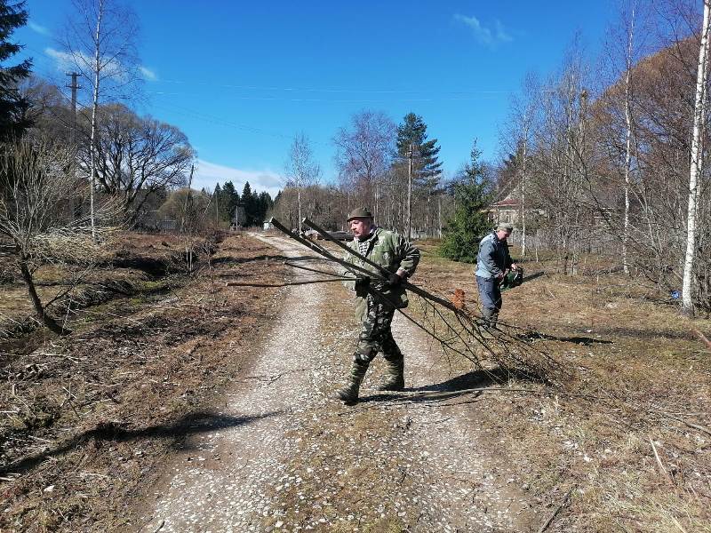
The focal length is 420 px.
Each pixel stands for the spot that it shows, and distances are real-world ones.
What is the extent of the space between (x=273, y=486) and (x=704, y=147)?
33.6 ft

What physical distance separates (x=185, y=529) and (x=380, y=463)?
162 cm

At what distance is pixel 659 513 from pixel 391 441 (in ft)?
6.92

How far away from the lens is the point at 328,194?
62312 mm

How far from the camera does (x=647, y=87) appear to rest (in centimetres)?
993

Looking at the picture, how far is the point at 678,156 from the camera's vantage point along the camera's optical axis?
9.25 metres

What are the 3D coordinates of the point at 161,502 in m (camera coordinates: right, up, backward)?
(-1.55, -1.89, -3.32)

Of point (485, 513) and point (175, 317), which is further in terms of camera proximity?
point (175, 317)

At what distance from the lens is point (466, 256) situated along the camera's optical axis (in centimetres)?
2295

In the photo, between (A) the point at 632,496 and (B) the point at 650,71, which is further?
(B) the point at 650,71

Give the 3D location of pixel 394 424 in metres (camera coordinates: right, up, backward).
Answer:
(0.41, -1.67, -4.39)

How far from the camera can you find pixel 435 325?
8.65 meters

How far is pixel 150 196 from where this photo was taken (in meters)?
60.4

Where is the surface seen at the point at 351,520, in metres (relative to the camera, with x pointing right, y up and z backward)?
(-0.03, -1.84, -3.02)

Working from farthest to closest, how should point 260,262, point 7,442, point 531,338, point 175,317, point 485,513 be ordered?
point 260,262, point 175,317, point 531,338, point 7,442, point 485,513

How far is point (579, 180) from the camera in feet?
47.9

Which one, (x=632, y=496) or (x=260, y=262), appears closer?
(x=632, y=496)

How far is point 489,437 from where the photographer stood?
13.5 feet

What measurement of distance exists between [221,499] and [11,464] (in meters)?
2.30

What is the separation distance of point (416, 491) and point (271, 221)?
2461 millimetres

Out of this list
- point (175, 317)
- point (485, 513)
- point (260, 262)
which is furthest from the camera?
point (260, 262)

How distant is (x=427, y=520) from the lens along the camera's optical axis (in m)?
3.01

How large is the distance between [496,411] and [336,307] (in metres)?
6.65
